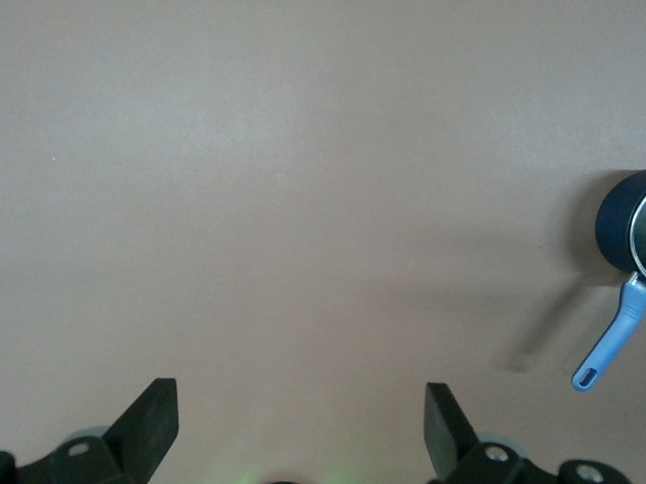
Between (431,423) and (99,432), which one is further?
(99,432)

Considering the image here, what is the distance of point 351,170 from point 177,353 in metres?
0.41

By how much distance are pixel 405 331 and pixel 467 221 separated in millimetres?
197

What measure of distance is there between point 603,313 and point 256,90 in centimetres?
63.3

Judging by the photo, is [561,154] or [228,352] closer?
[561,154]

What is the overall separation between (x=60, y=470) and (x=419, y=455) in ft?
2.34

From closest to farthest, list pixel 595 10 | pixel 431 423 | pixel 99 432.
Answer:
1. pixel 431 423
2. pixel 595 10
3. pixel 99 432

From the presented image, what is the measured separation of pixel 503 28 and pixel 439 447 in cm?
62.7

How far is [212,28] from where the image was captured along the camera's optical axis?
611 millimetres

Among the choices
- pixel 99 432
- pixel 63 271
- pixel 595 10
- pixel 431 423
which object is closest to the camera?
pixel 431 423

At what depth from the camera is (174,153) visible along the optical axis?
643 mm

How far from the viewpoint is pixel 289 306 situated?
0.67 meters

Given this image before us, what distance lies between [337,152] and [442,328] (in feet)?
1.05

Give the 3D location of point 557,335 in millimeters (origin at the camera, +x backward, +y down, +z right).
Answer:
(-657, 149, 372)

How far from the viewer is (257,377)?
0.69 m

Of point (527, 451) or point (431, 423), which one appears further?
point (527, 451)

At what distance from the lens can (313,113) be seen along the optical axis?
0.62 metres

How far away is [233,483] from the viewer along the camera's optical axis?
0.73m

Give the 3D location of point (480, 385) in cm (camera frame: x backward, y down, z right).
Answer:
(-67.7, 23.5, 25.7)

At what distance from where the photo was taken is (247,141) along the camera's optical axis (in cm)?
63.4

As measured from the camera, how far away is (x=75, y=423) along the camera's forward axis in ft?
2.38

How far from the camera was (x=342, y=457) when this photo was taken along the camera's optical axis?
2.334ft

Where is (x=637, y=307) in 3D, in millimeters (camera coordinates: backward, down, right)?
(-559, 89, 427)
